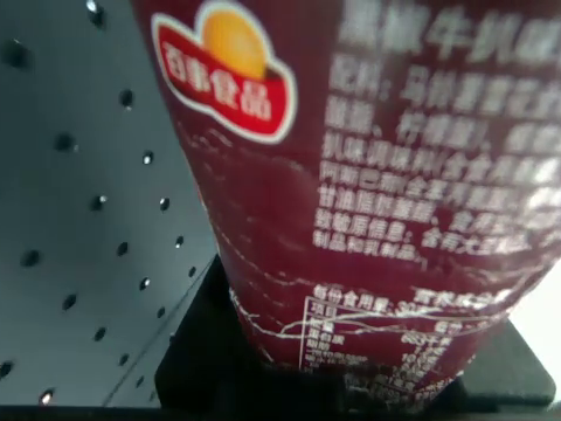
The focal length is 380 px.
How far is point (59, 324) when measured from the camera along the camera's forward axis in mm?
119

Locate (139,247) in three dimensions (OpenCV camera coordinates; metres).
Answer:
(-0.052, 0.014, 0.144)

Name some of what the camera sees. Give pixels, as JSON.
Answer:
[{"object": "back panel", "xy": [32, 176]}]

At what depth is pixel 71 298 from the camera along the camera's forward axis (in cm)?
12.2

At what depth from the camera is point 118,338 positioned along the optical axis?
0.15 meters

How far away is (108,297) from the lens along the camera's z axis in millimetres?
135

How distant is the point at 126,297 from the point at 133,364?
0.04 metres

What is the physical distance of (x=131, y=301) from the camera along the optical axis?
0.15 m

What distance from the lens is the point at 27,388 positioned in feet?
0.38

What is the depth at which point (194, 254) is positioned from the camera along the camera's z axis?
0.586 ft

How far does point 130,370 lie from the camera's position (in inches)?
6.36

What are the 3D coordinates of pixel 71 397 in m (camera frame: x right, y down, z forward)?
(-0.073, 0.065, 0.135)
